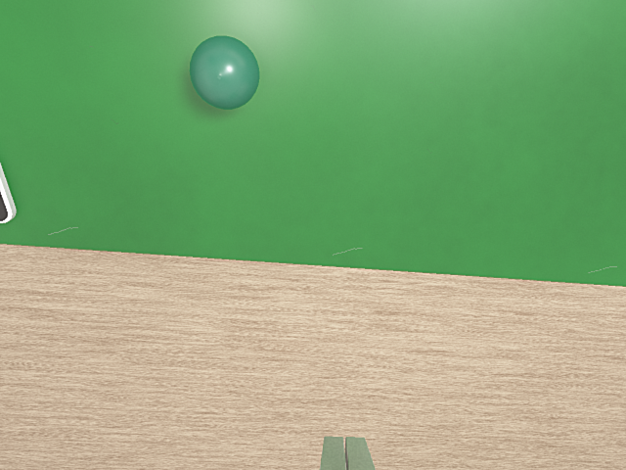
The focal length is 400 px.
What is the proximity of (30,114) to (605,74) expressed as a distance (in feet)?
1.313

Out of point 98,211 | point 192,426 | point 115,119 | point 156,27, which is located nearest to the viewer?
point 156,27

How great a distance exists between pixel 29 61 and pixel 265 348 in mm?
1377

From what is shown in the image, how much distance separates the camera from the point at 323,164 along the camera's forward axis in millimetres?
303

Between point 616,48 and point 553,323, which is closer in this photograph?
point 616,48

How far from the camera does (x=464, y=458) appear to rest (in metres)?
1.872

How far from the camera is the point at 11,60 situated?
0.263m

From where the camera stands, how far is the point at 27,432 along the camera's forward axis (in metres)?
1.683

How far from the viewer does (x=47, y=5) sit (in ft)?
0.822

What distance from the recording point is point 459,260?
34.5cm

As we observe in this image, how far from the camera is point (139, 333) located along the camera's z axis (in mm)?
1476

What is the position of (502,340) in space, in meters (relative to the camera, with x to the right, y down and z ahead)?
(0.730, 0.406, 1.558)

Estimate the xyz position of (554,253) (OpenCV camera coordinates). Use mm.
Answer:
(206, 15, 346)

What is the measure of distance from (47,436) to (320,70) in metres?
2.051

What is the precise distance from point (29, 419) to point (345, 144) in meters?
1.976

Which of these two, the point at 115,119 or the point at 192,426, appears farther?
the point at 192,426

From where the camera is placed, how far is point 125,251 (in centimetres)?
32.9

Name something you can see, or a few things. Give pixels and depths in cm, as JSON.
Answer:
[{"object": "ball", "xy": [224, 72], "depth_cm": 23.2}]
